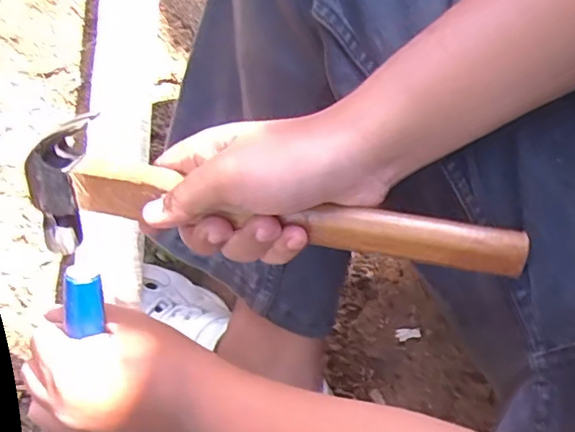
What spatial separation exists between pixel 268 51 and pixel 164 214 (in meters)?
0.135

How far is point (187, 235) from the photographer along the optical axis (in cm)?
33.0

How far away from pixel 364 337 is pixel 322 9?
33.2cm

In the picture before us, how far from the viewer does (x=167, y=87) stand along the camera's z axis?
59.3 centimetres

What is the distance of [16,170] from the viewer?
55.8cm

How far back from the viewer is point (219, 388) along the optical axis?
1.094 feet

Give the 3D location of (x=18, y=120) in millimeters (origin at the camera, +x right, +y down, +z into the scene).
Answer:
(-267, -95, 567)

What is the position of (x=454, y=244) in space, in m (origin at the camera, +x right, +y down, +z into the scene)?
(0.088, 0.015, 0.300)

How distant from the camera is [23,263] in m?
0.538

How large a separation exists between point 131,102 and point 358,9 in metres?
0.319

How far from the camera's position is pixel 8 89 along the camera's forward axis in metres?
0.577

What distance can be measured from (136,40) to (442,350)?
426mm

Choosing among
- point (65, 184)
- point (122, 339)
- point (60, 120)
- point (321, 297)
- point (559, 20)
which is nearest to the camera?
point (559, 20)

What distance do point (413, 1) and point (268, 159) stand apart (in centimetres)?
13.9

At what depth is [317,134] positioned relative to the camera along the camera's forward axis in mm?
288

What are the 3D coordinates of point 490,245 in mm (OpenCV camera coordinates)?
(106, 16, 297)

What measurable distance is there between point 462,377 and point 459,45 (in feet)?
1.007

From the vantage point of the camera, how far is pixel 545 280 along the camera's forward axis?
0.302m

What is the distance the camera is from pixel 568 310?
28.8 centimetres

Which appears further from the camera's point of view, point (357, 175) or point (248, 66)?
point (248, 66)

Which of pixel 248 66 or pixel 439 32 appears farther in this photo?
pixel 248 66

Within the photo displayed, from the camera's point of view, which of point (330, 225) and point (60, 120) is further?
point (60, 120)

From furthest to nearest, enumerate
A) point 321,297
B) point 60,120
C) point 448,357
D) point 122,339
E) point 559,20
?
point 60,120, point 448,357, point 321,297, point 122,339, point 559,20
